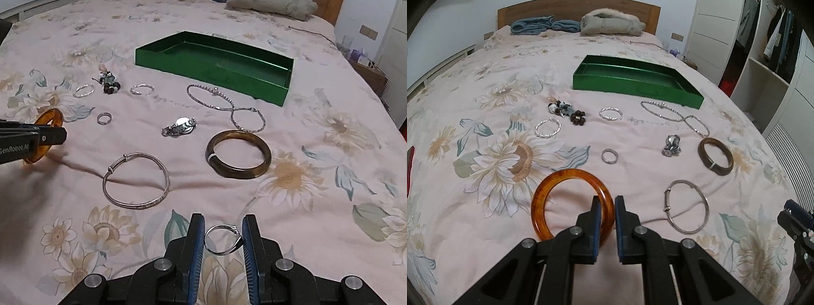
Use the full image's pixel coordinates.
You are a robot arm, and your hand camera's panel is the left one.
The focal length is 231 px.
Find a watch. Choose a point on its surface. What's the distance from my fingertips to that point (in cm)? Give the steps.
Where the fingertips would meet: pixel (224, 223), depth ≈ 12.9 cm
Watch: pixel (180, 127), depth ≈ 29.2 cm
Forward = object depth − fingertip depth = 29.2 − 12.9 = 16.3 cm
Right of the fingertips ≈ -5.5 cm
Down from the fingertips ≈ -8.0 cm
Straight-line distance = √(forward² + right² + down²) = √(16.3² + (-5.5)² + (-8.0)²) = 19.0 cm
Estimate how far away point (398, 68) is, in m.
1.224
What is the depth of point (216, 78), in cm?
38.4
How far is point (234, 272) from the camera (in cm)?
17.3
